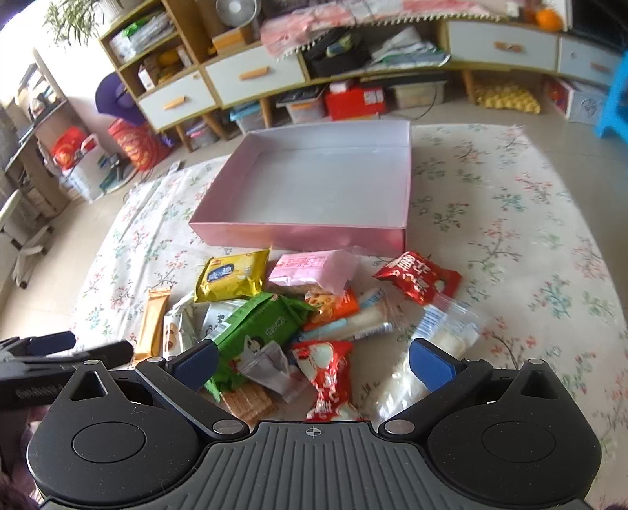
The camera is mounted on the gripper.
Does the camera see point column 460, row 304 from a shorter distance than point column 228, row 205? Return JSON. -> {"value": true}
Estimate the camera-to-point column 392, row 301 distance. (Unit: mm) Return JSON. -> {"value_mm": 252}
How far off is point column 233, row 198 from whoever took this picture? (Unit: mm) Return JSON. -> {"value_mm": 401}
